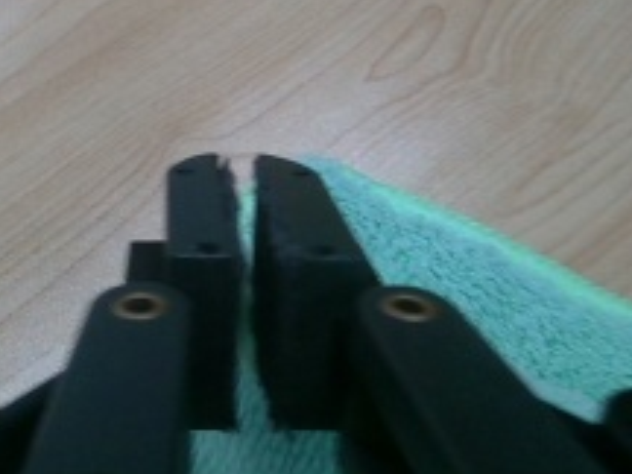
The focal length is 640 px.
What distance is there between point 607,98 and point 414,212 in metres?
0.075

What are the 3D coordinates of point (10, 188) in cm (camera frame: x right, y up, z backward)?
(-7.1, 1.1, -13.8)

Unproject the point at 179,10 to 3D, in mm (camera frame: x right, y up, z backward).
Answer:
(-38, 63, -171)

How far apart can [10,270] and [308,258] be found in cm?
7.9

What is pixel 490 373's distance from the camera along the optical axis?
7.1 centimetres

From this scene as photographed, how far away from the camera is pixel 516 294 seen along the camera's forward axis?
13.7 cm

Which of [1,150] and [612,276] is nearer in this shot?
[1,150]

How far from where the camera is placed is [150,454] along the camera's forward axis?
5.6 cm

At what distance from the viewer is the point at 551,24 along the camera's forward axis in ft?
0.643

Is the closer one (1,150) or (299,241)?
(299,241)

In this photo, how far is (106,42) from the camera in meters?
0.161

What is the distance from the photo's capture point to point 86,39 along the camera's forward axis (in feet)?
0.525

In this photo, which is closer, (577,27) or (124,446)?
(124,446)

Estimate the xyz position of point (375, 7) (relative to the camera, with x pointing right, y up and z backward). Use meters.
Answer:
(0.016, 0.066, -0.185)

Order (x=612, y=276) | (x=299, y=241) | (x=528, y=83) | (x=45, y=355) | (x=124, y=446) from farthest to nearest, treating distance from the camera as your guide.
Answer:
(x=528, y=83) → (x=612, y=276) → (x=45, y=355) → (x=299, y=241) → (x=124, y=446)

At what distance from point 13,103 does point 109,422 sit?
117mm

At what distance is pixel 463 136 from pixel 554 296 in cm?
5.1

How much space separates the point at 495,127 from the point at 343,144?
0.041 metres

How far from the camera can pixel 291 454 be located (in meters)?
0.107

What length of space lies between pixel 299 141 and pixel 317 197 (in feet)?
0.190

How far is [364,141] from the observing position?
165 millimetres

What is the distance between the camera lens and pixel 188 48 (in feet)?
0.544

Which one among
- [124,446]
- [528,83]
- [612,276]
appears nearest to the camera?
[124,446]
